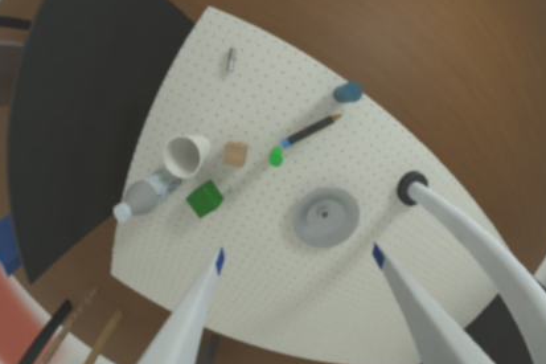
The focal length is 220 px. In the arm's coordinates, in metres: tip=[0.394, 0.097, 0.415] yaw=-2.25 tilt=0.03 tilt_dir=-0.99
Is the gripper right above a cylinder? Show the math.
Cylinder: pixel (275, 156)
Where the gripper would land: (285, 149)
Offset right in the picture ≈ -0.020 m
Offset up in the picture ≈ -0.001 m
Picture right, in the arm's axes = (cos(yaw), sin(yaw)) = (cos(-2.25), sin(-2.25)) = (-0.628, -0.778)
Picture up, in the arm's axes = (-sin(yaw), cos(yaw)) = (0.778, -0.628)
Move = offset right × picture right + offset up × picture up = -0.020 × (-0.628, -0.778) + (-0.001) × (0.778, -0.628) = (0.012, 0.016) m
Target = tip + move = (0.394, 0.097) + (0.012, 0.016) = (0.406, 0.113) m
Length of the move = √(0.012² + 0.016²) = 0.02000 m
Lined up (within 0.02 m)? 0.02000 ≥ 0.02, so no
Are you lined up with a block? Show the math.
Block: pixel (236, 154)
Where the gripper would land: (285, 149)
Offset right in the picture ≈ -0.099 m
Offset up in the picture ≈ 0.001 m
Picture right, in the arm's axes = (cos(yaw), sin(yaw)) = (cos(-2.25), sin(-2.25)) = (-0.628, -0.778)
Picture up, in the arm's axes = (-sin(yaw), cos(yaw)) = (0.778, -0.628)
Move = offset right × picture right + offset up × picture up = -0.099 × (-0.628, -0.778) + 0.001 × (0.778, -0.628) = (0.063, 0.076) m
Target = tip + move = (0.394, 0.097) + (0.063, 0.076) = (0.457, 0.173) m
Length of the move = √(0.063² + 0.076²) = 0.099 m
Lined up (within 0.02 m)? 0.099 ≥ 0.02, so no
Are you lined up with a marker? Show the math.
Marker: pixel (309, 130)
Where the gripper would land: (285, 149)
Offset right in the picture ≈ 0.050 m
Offset up in the picture ≈ 0.043 m
Picture right, in the arm's axes = (cos(yaw), sin(yaw)) = (cos(-2.25), sin(-2.25)) = (-0.628, -0.778)
Picture up, in the arm's axes = (-sin(yaw), cos(yaw)) = (0.778, -0.628)
Move = offset right × picture right + offset up × picture up = 0.050 × (-0.628, -0.778) + 0.043 × (0.778, -0.628) = (0.002, -0.066) m
Target = tip + move = (0.394, 0.097) + (0.002, -0.066) = (0.396, 0.031) m
Length of the move = √(0.002² + (-0.066)²) = 0.066 m
Lined up (within 0.02 m)? 0.066 ≥ 0.02, so no
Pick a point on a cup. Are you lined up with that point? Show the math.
Cup: pixel (185, 154)
Where the gripper would land: (285, 149)
Offset right in the picture ≈ -0.219 m
Offset up in the picture ≈ 0.001 m
Picture right, in the arm's axes = (cos(yaw), sin(yaw)) = (cos(-2.25), sin(-2.25)) = (-0.628, -0.778)
Picture up, in the arm's axes = (-sin(yaw), cos(yaw)) = (0.778, -0.628)
Move = offset right × picture right + offset up × picture up = -0.219 × (-0.628, -0.778) + 0.001 × (0.778, -0.628) = (0.138, 0.170) m
Target = tip + move = (0.394, 0.097) + (0.138, 0.170) = (0.532, 0.267) m
Length of the move = √(0.138² + 0.170²) = 0.219 m
Lined up (within 0.02 m)? 0.219 ≥ 0.02, so no
